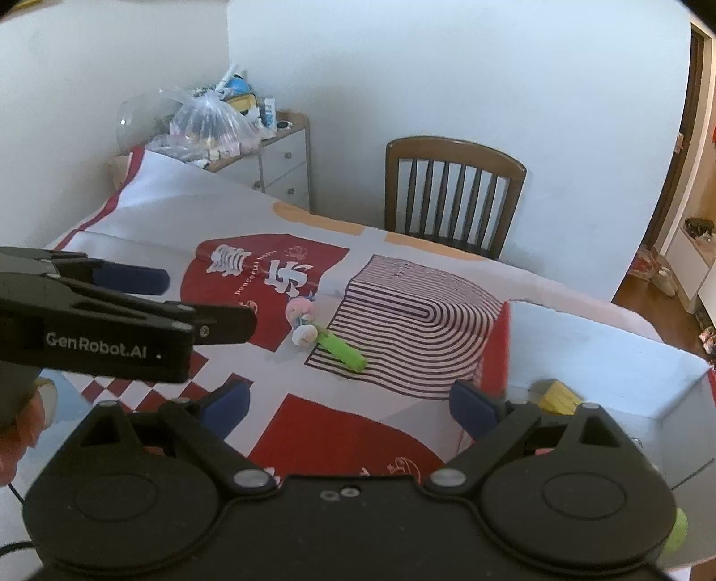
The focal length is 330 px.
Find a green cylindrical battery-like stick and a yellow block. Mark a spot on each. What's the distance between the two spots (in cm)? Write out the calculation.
Green cylindrical battery-like stick: pixel (351, 358), depth ≈ 33.8 cm
Yellow block: pixel (560, 400), depth ≈ 27.1 cm
Offset across the image ≈ 20.9 cm
Depth offset = 33.8 - 27.1 = 6.7 cm
Distance = sqrt(offset across the image^2 + depth offset^2) = sqrt(20.9^2 + 6.7^2) = 21.9 cm
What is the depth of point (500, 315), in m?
0.268
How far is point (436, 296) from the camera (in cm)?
41.0
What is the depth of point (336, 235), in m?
0.538
